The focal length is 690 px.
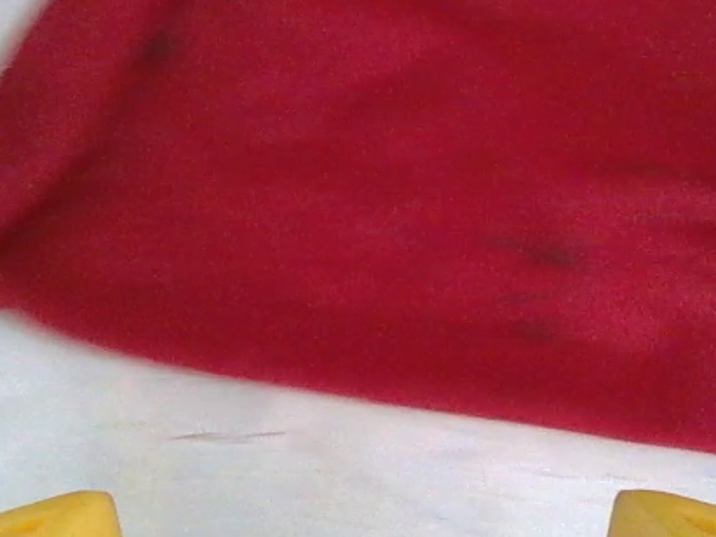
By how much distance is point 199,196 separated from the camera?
0.18 metres

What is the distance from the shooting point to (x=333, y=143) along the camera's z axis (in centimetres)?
19.3

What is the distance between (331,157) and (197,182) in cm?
3.7

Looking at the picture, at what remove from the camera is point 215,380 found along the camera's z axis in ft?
0.58

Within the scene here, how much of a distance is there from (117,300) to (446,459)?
0.10 metres

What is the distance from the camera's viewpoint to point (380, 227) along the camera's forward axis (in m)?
0.19

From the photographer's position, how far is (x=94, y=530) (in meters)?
0.09

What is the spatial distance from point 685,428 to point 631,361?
0.03m

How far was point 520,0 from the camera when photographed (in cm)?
21.1

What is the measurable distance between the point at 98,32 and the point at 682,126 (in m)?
0.18

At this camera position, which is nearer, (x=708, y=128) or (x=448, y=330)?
(x=448, y=330)

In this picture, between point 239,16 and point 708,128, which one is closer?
point 239,16

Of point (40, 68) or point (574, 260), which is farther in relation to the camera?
point (574, 260)

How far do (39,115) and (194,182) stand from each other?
0.04 m

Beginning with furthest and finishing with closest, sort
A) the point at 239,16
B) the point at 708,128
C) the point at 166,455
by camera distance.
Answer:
the point at 708,128 > the point at 239,16 > the point at 166,455

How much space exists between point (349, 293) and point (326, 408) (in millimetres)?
31

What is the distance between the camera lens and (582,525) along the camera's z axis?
19.3 centimetres

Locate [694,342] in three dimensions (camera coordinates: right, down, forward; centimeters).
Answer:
(10.2, 2.2, 20.5)

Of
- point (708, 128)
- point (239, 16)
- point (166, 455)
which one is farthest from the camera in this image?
point (708, 128)

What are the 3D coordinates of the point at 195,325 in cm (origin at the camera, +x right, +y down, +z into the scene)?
(-4.2, 1.5, 17.8)

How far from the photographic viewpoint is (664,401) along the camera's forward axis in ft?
0.66

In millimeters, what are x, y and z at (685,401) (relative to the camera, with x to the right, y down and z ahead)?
(97, 40, 202)

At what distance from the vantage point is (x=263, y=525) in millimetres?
175
